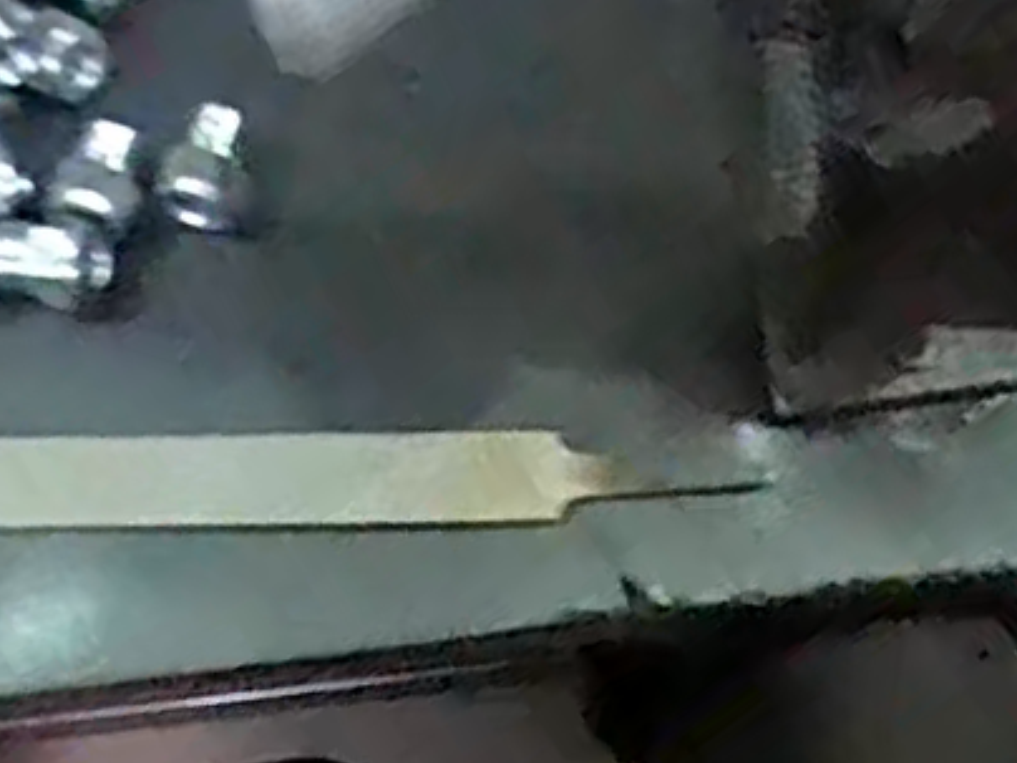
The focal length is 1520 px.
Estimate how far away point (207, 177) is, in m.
0.40
